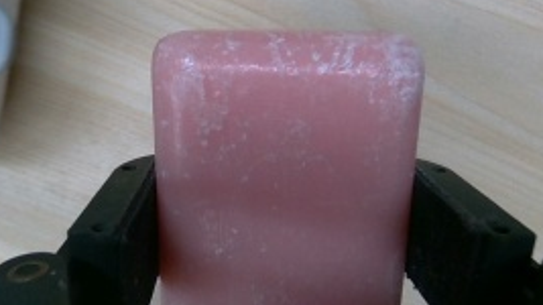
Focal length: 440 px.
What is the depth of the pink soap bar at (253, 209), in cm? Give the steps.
Actual span ≈ 4.5 cm
Edge pixels: (159, 209), (407, 209)
Apparent span = 407 − 159 = 248 px
Distance from the camera = focal length × actual span / apparent span = 440 × 4.5 / 248 = 8.0 cm
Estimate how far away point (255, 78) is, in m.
0.073
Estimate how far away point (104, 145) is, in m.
0.174
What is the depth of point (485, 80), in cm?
15.4
